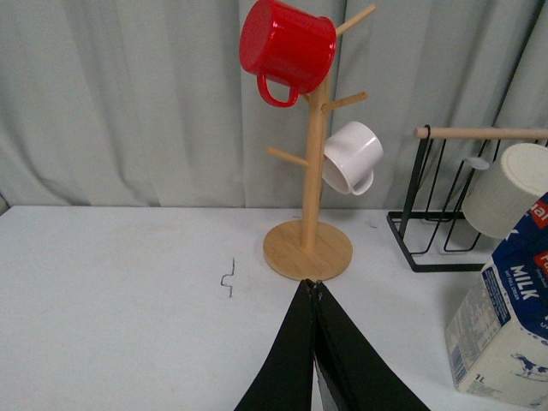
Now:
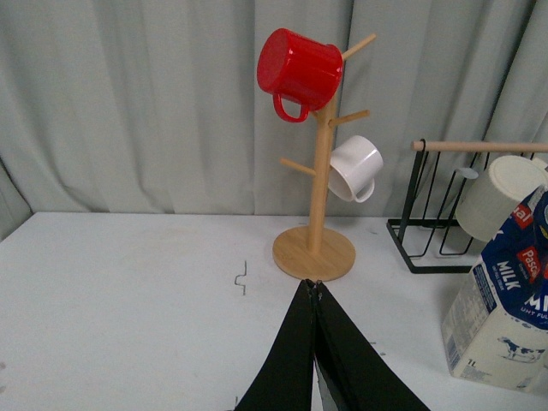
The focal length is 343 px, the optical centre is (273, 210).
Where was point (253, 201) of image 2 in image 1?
[243, 193]
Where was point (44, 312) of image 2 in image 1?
[12, 318]
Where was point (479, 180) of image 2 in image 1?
[490, 171]
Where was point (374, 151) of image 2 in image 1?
[373, 138]
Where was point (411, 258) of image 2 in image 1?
[413, 255]
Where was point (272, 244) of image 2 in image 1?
[263, 240]
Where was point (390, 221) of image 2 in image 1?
[390, 214]
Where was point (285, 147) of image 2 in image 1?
[276, 135]
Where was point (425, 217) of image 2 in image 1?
[428, 209]
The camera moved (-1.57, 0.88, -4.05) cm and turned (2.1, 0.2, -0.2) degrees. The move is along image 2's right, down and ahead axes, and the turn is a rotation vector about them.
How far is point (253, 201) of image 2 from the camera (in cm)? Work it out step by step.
Same point in image 1: (243, 193)
Lens distortion: small
Without the rotation = (243, 193) rotated by (-2.1, -0.2, 0.2) degrees = (242, 205)
Shift in x = 242 - 253 = -11 px
Pixels from centre = 242 - 273 = -31 px
Depth = (focal length · move right - pixels from centre · move ahead) / shift = (343 · (-1.57) - (-31) · (-4.05)) / (-11) = (-538.51 - 125.55) / (-11) = -664.06 / (-11) = 60.4 cm
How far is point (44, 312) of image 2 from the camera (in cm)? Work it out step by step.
Same point in image 1: (12, 318)
Lens distortion: small
Without the rotation = (12, 318) rotated by (-2.1, -0.2, 0.2) degrees = (6, 331)
Shift in x = 6 - 44 = -38 px
Pixels from centre = 6 - 273 = -267 px
Depth = (focal length · move right - pixels from centre · move ahead) / shift = (343 · (-1.57) - (-267) · (-4.05)) / (-38) = (-538.51 - 1081.35) / (-38) = -1619.86 / (-38) = 42.6 cm
